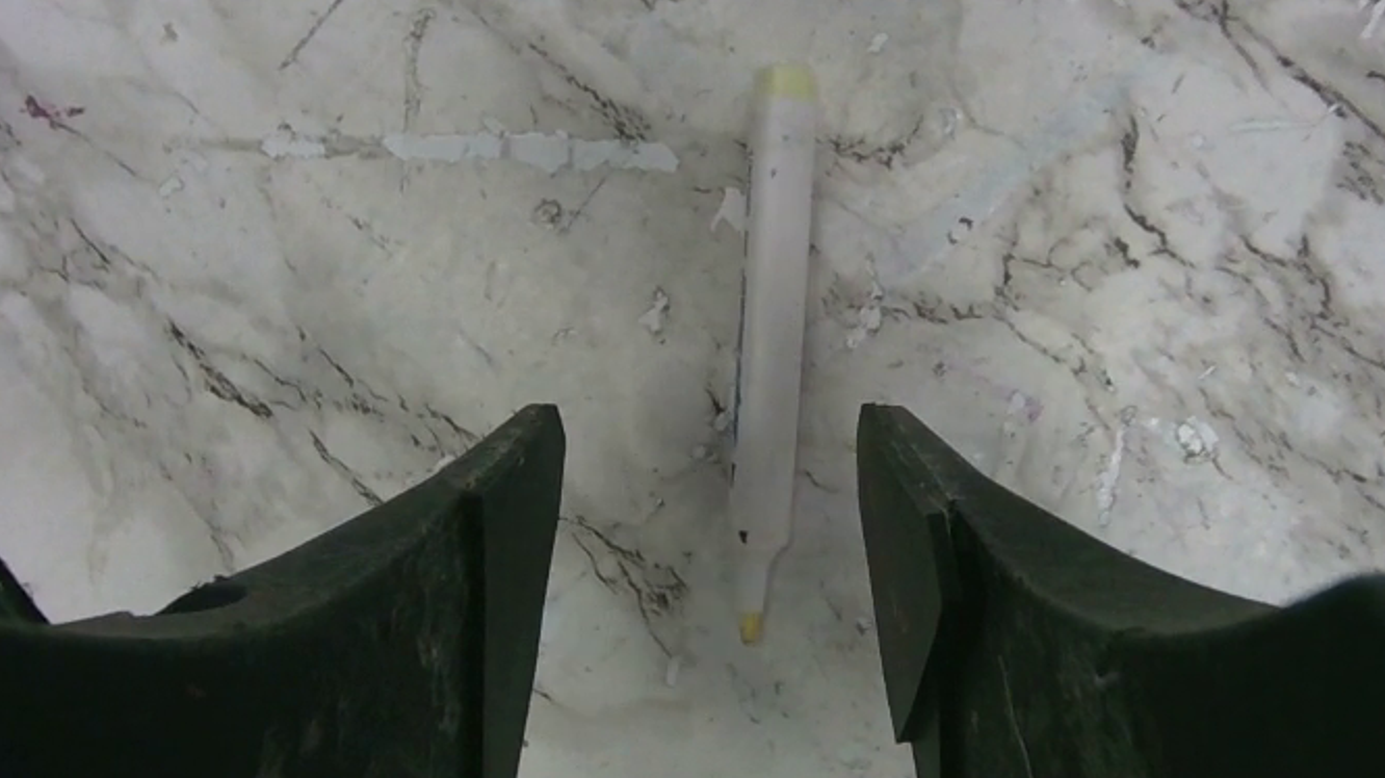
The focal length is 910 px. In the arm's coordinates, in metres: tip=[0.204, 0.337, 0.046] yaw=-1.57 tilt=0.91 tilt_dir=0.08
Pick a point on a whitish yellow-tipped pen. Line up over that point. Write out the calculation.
Whitish yellow-tipped pen: pixel (774, 348)
Spot straight below the gripper: (734, 408)
Error right in the picture ≈ 0.008 m
Error up in the picture ≈ 0.012 m
Picture right, in the arm's axes = (cos(yaw), sin(yaw)) = (cos(-1.57), sin(-1.57)) = (0.001, -1.000)
Picture up, in the arm's axes = (-sin(yaw), cos(yaw)) = (1.000, 0.001)
Move = error right × picture right + error up × picture up = 0.008 × (0.001, -1.000) + 0.012 × (1.000, 0.001) = (0.012, -0.008) m
Target = tip + move = (0.204, 0.337) + (0.012, -0.008) = (0.216, 0.329) m
Length of the move = √(0.012² + (-0.008)²) = 0.014 m
Already lined up (within 0.02 m)? 0.014 < 0.02, so yes
